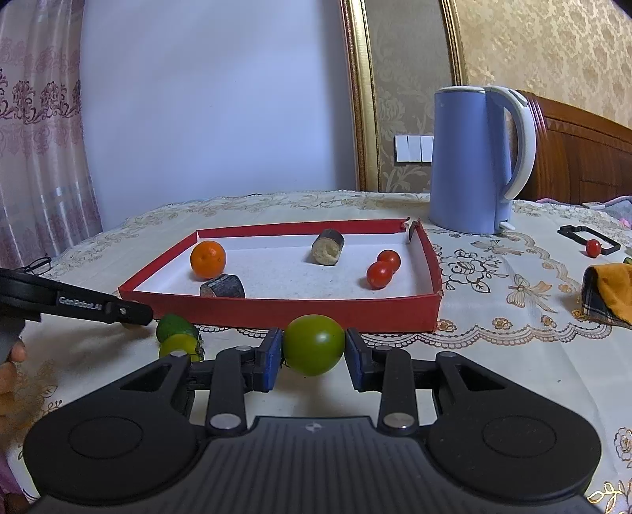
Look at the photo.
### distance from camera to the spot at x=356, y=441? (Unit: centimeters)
Somewhere near 5.1 cm.

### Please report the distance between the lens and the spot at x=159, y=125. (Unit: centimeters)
100.6 cm.

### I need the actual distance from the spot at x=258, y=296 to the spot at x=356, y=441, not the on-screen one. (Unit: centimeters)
Straight line: 26.2 cm.

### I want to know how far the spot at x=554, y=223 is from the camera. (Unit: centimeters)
That's 43.6 cm.

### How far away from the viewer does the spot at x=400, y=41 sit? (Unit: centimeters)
75.8 cm.

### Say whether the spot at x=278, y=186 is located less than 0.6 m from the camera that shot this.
No.

